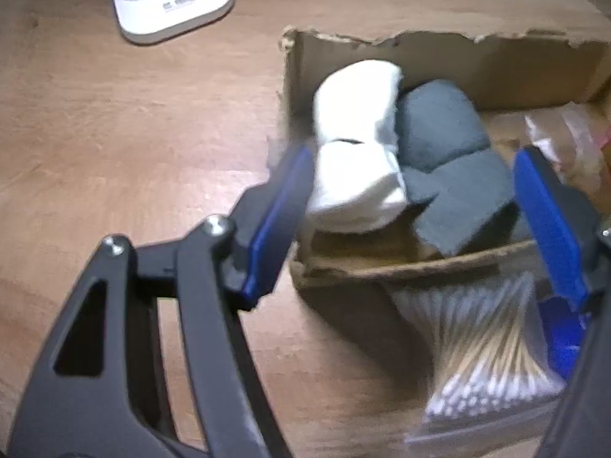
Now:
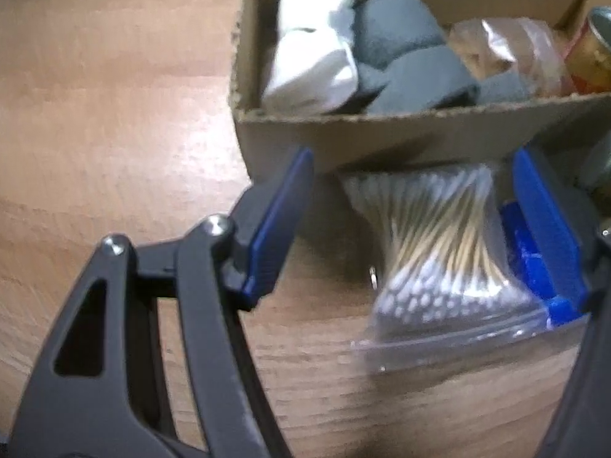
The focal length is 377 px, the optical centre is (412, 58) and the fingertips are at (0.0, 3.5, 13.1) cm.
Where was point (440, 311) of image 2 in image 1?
[485, 408]
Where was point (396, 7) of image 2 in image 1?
[440, 105]
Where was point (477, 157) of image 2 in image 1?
[521, 264]
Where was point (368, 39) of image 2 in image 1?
[411, 140]
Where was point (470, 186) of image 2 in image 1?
[515, 295]
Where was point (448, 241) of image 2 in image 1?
[494, 348]
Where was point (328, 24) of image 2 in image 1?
[375, 137]
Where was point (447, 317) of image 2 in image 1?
[491, 411]
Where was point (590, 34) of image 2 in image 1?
out of view
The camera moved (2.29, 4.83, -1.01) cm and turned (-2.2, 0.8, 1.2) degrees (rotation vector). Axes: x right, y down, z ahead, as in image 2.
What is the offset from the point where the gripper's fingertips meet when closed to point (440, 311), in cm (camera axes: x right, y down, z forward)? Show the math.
In image 1: (485, 408)
Lens distortion: too large to triangulate
Depth by eye: about 12.7 cm
Right of the camera: about 1.1 cm
Down from the camera: about 10.2 cm
Offset = (right, down, depth) - fingertips = (1.1, 10.2, 12.7) - (0.0, 3.5, 13.1) = (1.1, 6.7, -0.4) cm
Between the fingers? no
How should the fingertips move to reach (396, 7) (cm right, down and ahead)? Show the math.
In image 1: (440, 105)
Lens distortion: small
Corrected for the turn = (440, 105) rotated by (2.2, -0.8, -1.2) degrees = (435, 90)
Parallax in y = 90 - 7 = 83 px
Pixels from centre = 90 - 58 = 32 px
Depth = (focal length * move down - pixels from centre * move ahead) / parallax = (377 * 4.83 - 32 * (-1.01)) / 83 = (1820.91 - (-32.32)) / 83 = 1853.23 / 83 = 22.3 cm
Right of the camera = (x - centre x) * depth / focal length = (396 - 412) * 22.3 / 377 = -0.9 cm
Down from the camera = (y - centre y) * depth / focal length = (7 - 58) * 22.3 / 377 = -3.0 cm
Offset = (right, down, depth) - fingertips = (-0.9, -3.0, 22.3) - (0.0, 3.5, 13.1) = (-0.9, -6.5, 9.2) cm
Between the fingers? no
